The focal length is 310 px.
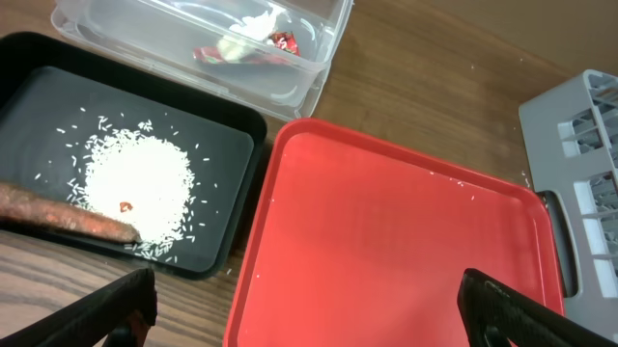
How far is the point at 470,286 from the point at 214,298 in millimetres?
274

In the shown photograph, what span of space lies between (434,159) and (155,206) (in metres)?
0.34

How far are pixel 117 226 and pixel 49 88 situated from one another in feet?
0.58

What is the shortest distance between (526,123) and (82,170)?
2.048 ft

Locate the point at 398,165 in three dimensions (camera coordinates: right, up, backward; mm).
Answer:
(118, 12, -418)

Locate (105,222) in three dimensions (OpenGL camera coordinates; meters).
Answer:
(-0.188, -0.044, -0.287)

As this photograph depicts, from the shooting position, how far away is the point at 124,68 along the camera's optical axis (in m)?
0.32

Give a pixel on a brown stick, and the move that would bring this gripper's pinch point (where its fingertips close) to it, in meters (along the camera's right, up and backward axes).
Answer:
[63,218], offset (-0.216, -0.005, -0.179)

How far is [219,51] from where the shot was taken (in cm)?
37.6

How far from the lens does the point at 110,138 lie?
0.33m

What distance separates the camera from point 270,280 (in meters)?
0.33

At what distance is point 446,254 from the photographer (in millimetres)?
391

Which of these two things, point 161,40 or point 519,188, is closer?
point 161,40

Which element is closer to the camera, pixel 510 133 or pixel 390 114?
pixel 390 114

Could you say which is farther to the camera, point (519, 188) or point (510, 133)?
point (510, 133)

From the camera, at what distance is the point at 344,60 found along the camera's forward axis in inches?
18.17

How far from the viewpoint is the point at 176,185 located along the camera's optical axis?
0.33 meters

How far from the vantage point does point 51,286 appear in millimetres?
275
